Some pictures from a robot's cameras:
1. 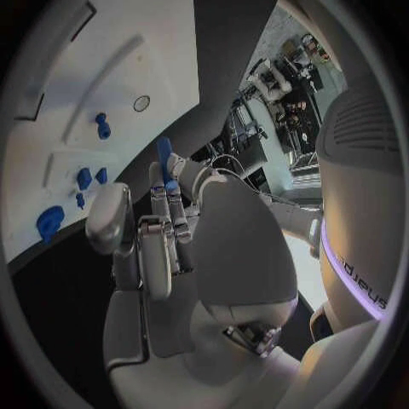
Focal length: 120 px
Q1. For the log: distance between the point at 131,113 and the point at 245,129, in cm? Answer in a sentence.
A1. The distance of the point at 131,113 from the point at 245,129 is about 150.8 centimeters.

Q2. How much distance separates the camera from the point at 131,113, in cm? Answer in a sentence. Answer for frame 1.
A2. The camera's distance to the point at 131,113 comes out to 10.9 centimeters.

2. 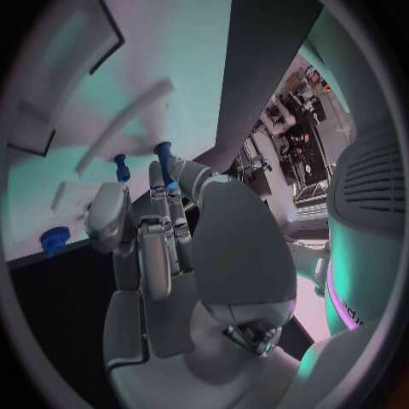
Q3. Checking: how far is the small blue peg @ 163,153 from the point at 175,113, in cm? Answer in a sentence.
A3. The distance separating the small blue peg @ 163,153 and the point at 175,113 is roughly 4.1 centimeters.

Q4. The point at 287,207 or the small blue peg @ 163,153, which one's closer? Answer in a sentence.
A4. Of the small blue peg @ 163,153 and the point at 287,207, the one in front from the camera's view is the small blue peg @ 163,153.

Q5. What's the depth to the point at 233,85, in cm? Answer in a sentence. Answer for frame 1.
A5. From the lens, the point at 233,85 is about 20.6 centimeters away.

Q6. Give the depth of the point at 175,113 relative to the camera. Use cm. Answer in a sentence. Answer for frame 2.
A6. The depth of the point at 175,113 is 9.8 centimeters.

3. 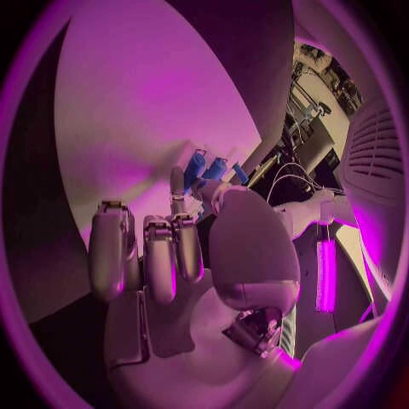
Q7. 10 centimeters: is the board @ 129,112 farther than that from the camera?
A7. No.

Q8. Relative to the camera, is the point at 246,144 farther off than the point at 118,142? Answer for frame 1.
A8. Yes.

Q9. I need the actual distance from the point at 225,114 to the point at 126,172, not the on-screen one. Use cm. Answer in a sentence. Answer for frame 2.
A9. The vector from the point at 225,114 to the point at 126,172 has a length of 14.4 centimeters.

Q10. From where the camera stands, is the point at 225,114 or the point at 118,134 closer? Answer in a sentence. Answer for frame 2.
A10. Out of the point at 225,114 and the point at 118,134, closest to the camera is the point at 118,134.

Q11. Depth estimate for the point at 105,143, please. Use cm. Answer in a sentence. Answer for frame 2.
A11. The z-distance from the camera to the point at 105,143 is 7.1 centimeters.

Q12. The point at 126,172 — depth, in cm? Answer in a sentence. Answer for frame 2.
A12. The camera's distance to the point at 126,172 comes out to 9.3 centimeters.

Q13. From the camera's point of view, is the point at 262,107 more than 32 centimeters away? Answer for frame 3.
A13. No.

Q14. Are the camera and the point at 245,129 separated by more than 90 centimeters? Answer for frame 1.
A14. Yes.

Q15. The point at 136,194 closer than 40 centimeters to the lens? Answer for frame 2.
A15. Yes.

